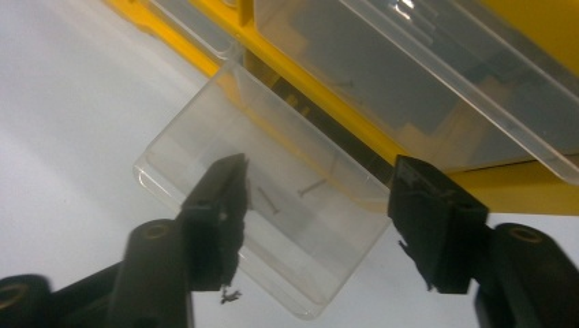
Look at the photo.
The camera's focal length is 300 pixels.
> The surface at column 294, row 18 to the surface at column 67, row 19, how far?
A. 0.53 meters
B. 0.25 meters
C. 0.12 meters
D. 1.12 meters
B
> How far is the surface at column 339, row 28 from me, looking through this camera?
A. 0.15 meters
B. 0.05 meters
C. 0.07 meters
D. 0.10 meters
D
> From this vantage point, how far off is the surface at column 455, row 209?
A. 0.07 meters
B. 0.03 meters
A
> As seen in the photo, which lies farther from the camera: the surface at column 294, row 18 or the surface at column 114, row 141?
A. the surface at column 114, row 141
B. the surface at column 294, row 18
A
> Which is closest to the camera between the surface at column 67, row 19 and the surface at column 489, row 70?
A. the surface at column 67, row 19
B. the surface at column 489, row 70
B
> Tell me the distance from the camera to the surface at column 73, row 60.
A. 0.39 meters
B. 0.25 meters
B
